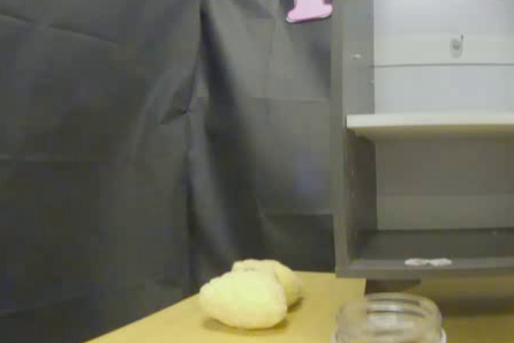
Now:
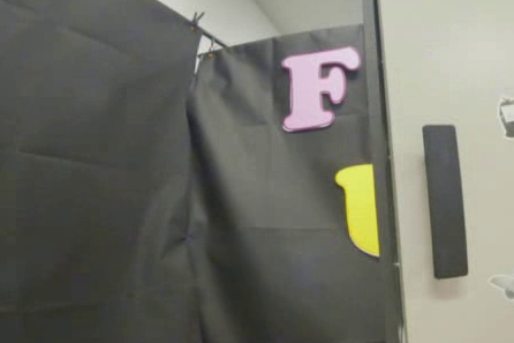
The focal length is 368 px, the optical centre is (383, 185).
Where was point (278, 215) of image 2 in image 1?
[274, 91]
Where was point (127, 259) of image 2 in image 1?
[127, 123]
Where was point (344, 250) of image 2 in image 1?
[330, 118]
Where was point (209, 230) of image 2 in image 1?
[208, 105]
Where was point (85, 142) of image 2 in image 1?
[104, 20]
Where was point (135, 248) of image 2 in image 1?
[136, 115]
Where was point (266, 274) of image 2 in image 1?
[258, 145]
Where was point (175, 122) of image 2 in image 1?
[187, 15]
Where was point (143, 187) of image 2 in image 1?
[151, 64]
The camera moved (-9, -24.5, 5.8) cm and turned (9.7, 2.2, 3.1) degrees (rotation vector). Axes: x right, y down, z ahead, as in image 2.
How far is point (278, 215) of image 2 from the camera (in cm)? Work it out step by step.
In image 1: (274, 91)
Lens distortion: too large to triangulate
Depth by eye: about 113.0 cm
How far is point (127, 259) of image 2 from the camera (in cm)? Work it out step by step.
In image 1: (127, 123)
Lens distortion: too large to triangulate
Depth by eye: about 81.5 cm
